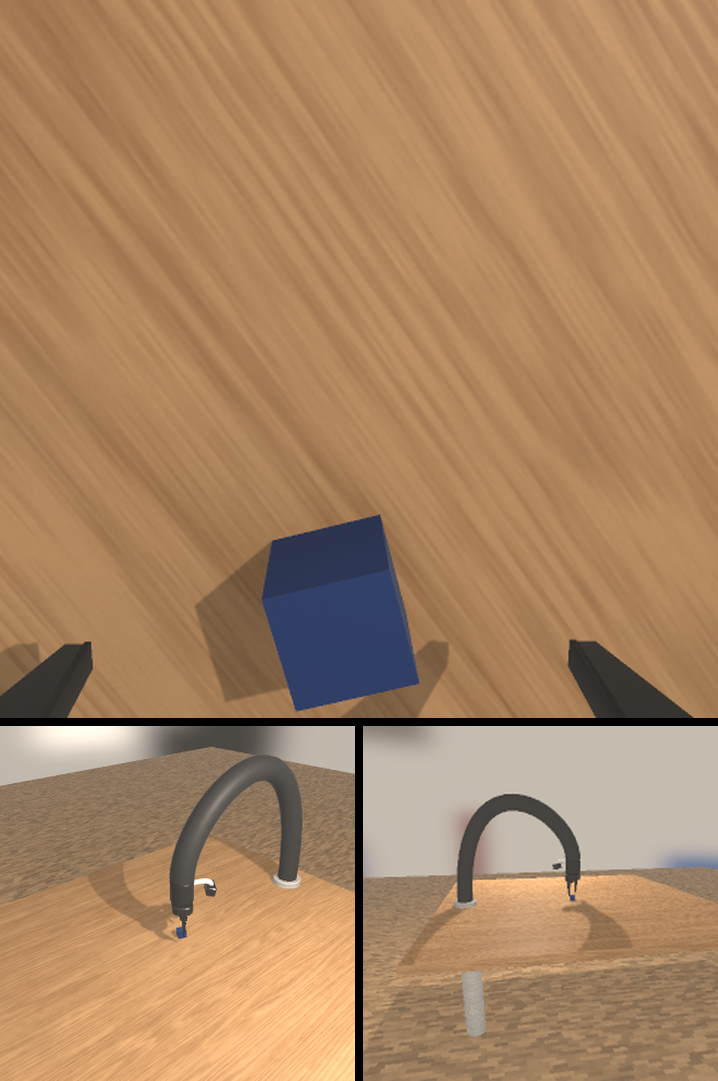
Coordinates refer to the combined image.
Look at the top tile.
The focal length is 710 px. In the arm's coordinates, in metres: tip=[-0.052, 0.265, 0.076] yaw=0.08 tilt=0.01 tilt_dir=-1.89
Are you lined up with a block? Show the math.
Block: pixel (339, 613)
Going straight down, the gripper lands at: (329, 635)
Gap right in the picture ≈ 0.001 m
Gap up in the picture ≈ 0.004 m
Picture right, in the arm's axes = (cos(yaw), sin(yaw)) = (cos(0.08), sin(0.08)) = (0.997, 0.080)
Picture up, in the arm's axes = (-sin(yaw), cos(yaw)) = (-0.080, 0.997)
Move = gap right × picture right + gap up × picture up = 0.001 × (0.997, 0.080) + 0.004 × (-0.080, 0.997) = (0.001, 0.004) m
New position = tip + move = (-0.052, 0.265) + (0.001, 0.004) = (-0.051, 0.269) m
Distance to move = √(0.001² + 0.004²) = 0.004 m
Lined up (within 0.02 m)? 0.004 < 0.02, so yes
